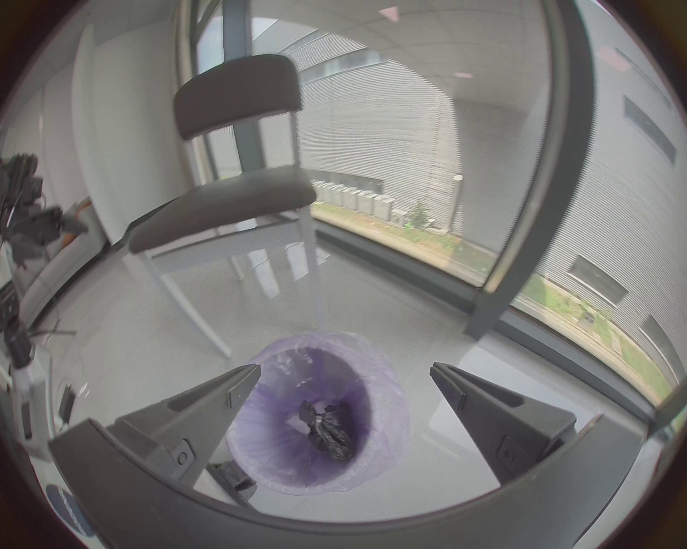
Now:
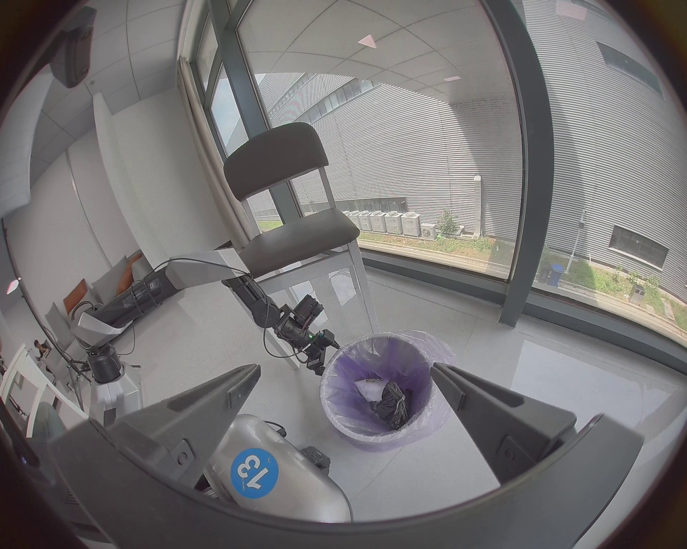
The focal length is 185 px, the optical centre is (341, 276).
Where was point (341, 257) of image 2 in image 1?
[291, 225]
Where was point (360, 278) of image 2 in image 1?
[309, 255]
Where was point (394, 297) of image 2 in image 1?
[352, 284]
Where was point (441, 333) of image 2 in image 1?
[399, 335]
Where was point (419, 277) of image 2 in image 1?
[384, 266]
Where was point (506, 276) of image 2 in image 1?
[479, 283]
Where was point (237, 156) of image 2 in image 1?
[195, 87]
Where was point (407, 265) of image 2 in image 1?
[372, 250]
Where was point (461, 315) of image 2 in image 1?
[423, 317]
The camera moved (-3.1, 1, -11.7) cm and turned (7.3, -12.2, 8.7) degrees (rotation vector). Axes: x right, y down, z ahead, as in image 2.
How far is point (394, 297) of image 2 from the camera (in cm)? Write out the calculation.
Same point in image 1: (352, 284)
Lens distortion: small
Corrected for the turn = (352, 284) rotated by (-7.3, 12.2, -8.7) degrees = (396, 304)
Shift in y = 304 - 297 = 7 px, too small to triangulate
Depth ≈ 78.6 cm
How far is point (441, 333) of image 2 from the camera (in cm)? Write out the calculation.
Same point in image 1: (399, 335)
Lens distortion: too large to triangulate
Depth ≈ 56.8 cm
